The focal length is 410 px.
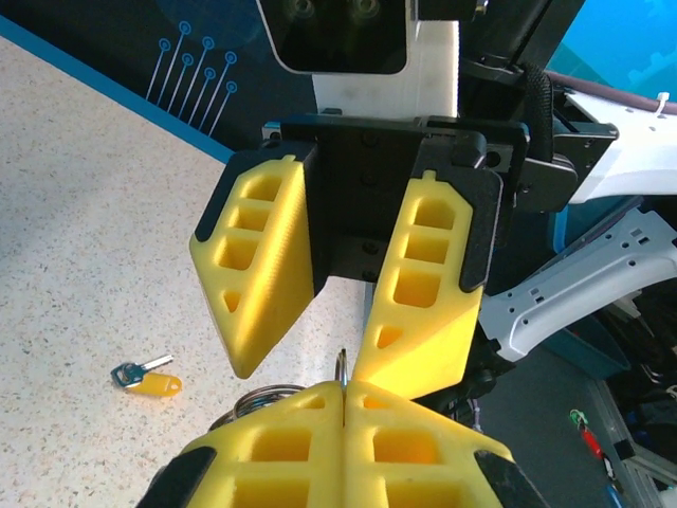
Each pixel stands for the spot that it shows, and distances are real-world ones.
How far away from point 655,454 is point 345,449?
93.6 cm

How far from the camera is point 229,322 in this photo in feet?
0.340

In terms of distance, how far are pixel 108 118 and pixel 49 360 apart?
1.219ft

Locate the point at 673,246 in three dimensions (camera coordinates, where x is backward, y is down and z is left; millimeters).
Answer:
(-365, -7, -300)

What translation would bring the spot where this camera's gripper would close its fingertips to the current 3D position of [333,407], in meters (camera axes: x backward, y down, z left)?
(0.016, -0.005, 0.002)

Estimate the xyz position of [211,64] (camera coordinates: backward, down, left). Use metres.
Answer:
(-0.619, -0.287, 0.193)

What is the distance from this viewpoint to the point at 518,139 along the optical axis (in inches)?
5.53

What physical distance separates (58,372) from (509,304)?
0.432 metres

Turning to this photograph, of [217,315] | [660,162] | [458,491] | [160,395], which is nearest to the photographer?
[458,491]

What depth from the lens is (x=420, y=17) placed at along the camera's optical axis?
11.3cm

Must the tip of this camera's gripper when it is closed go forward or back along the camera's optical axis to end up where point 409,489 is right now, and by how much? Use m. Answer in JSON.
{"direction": "back", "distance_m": 0.034}

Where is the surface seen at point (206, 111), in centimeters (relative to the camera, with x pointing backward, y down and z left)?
(-66.6, -23.0, 21.4)

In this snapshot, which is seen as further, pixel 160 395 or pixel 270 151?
pixel 160 395

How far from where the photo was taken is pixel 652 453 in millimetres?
732

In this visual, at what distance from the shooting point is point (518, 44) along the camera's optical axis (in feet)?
0.599

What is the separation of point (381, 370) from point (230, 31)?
0.629 meters

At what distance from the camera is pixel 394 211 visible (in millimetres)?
154

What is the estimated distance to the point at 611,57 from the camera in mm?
565

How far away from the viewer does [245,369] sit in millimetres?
108

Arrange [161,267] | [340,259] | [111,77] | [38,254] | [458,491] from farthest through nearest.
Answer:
1. [111,77]
2. [161,267]
3. [38,254]
4. [340,259]
5. [458,491]

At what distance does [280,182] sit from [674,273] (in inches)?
15.87

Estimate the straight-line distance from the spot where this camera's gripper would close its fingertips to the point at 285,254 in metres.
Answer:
0.049

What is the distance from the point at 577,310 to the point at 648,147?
8.11 inches

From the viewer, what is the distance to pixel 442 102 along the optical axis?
0.475ft

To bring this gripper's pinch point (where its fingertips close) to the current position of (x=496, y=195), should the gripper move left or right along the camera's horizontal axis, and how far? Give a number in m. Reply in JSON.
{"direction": "right", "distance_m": 0.043}

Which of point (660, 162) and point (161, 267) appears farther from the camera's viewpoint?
point (161, 267)

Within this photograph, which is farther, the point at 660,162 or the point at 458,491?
the point at 660,162
